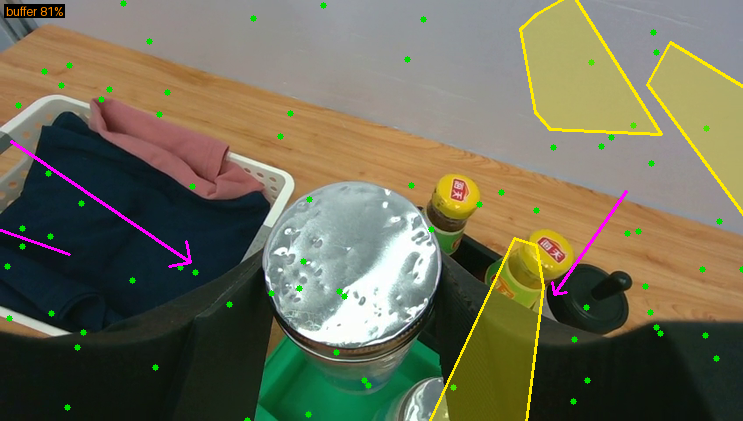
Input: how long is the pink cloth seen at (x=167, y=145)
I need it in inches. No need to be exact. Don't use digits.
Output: Seven inches
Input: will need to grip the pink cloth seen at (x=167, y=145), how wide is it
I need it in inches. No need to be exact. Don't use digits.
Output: Two inches
